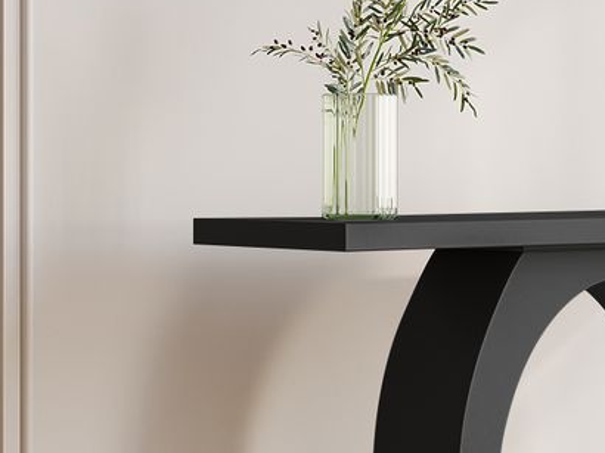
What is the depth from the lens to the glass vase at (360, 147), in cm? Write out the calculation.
Opposite edges: (367, 94), (366, 217)
True size across the view ≈ 21.8 cm
Size in the image = √((367 − 366)² + (217 − 94)²) = 123 px
Focal length ≈ 3210 px
Depth = focal length × true size / size in the image = 3210 × 21.8 / 123 = 568.9 cm
